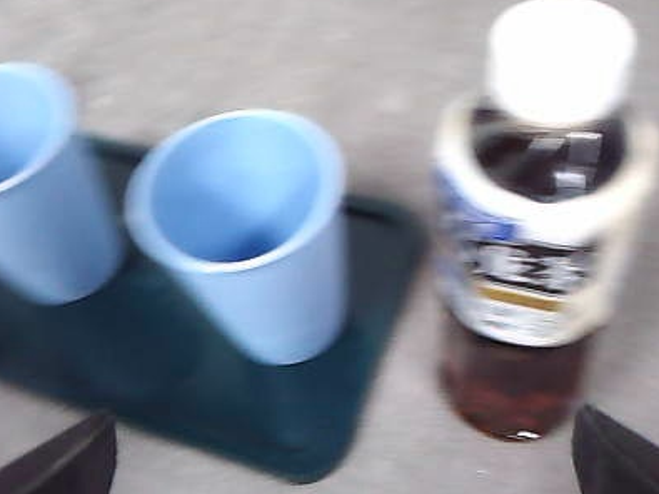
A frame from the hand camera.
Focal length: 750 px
Width-wise, the bottle seen at x=548, y=159 comes in at 62 mm.
The distance between the camera and the blue cup seen at x=236, y=201 comes out to 361 mm.
Of the tray seen at x=132, y=351 and the bottle seen at x=548, y=159, nearest the camera position is the bottle.
